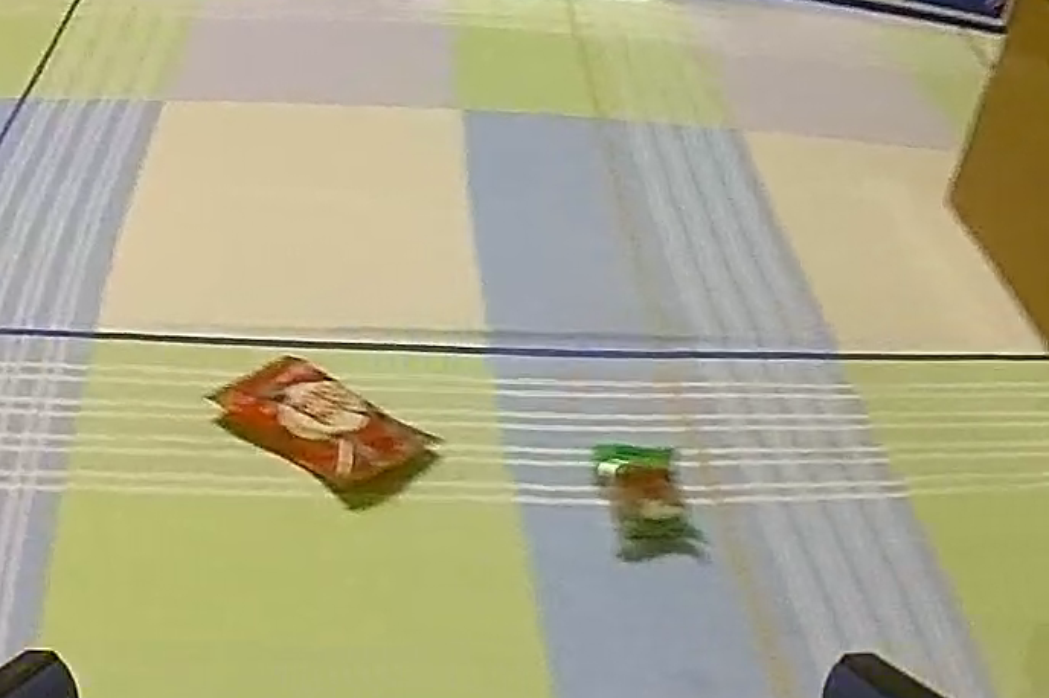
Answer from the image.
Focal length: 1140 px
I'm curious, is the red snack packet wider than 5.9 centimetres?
No

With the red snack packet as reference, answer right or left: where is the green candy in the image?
right

